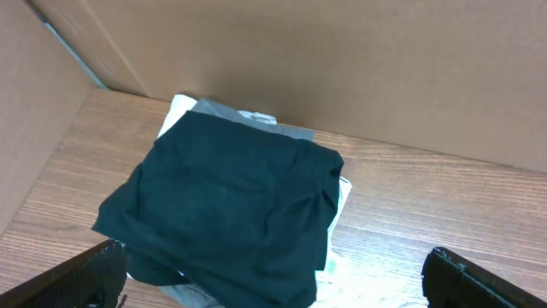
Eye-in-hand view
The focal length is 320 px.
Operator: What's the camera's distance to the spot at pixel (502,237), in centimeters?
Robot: 49.0 centimeters, roughly.
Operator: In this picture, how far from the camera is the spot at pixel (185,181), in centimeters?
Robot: Looks like 37.4 centimeters.
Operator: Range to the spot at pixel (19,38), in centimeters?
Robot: The camera is 43.9 centimeters from the spot at pixel (19,38).
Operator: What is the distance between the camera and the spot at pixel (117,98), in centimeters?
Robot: I'd estimate 61.0 centimeters.
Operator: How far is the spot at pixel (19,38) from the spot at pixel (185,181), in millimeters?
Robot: I get 327 millimeters.
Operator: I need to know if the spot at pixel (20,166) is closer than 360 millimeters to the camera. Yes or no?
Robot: no
